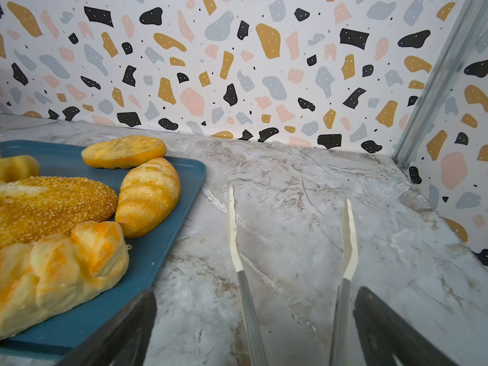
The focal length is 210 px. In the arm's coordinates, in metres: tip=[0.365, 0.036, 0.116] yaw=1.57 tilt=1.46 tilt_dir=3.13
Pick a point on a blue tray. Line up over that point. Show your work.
Blue tray: at (53, 337)
Spot straight below the gripper: below the image
Offset right in the image ≈ -0.150 m
Offset up in the image ≈ 0.022 m
Image right, in the arm's axes = (cos(yaw), sin(yaw)) = (cos(1.57), sin(1.57)) = (0.001, 1.000)
Image up, in the arm's axes = (-sin(yaw), cos(yaw)) = (-1.000, 0.001)
Move = offset right · image right + offset up · image up = -0.150 · (0.001, 1.000) + 0.022 · (-1.000, 0.001) = (-0.022, -0.150) m
Target = tip + move = (0.365, 0.036) + (-0.022, -0.150) = (0.343, -0.114) m
Distance to move = √((-0.022)² + (-0.150)²) = 0.152 m
Already lined up (within 0.02 m)? 0.152 ≥ 0.02, so no
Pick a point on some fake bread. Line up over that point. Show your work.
Fake bread: at (31, 281)
Spot straight below the gripper: below the image
Offset right in the image ≈ -0.162 m
Offset up in the image ≈ 0.040 m
Image right, in the arm's axes = (cos(yaw), sin(yaw)) = (cos(1.57), sin(1.57)) = (0.001, 1.000)
Image up, in the arm's axes = (-sin(yaw), cos(yaw)) = (-1.000, 0.001)
Move = offset right · image right + offset up · image up = -0.162 · (0.001, 1.000) + 0.040 · (-1.000, 0.001) = (-0.040, -0.162) m
Target = tip + move = (0.365, 0.036) + (-0.040, -0.162) = (0.325, -0.126) m
Distance to move = √((-0.040)² + (-0.162)²) = 0.167 m
Already lined up (within 0.02 m)? 0.167 ≥ 0.02, so no
